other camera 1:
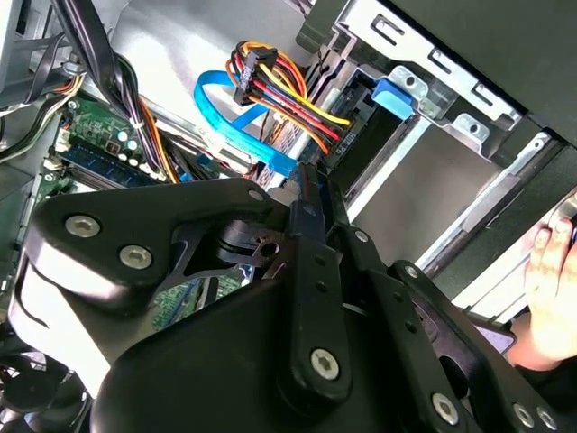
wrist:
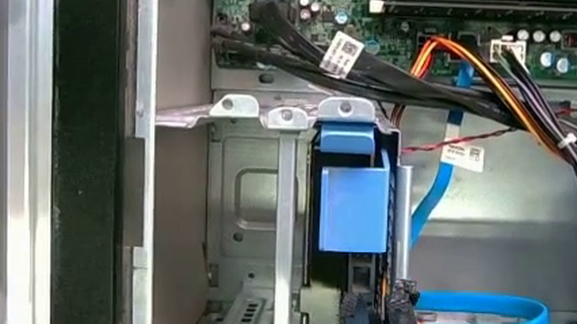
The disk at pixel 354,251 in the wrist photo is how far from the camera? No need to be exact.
17 cm
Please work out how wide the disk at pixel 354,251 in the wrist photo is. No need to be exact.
2 cm
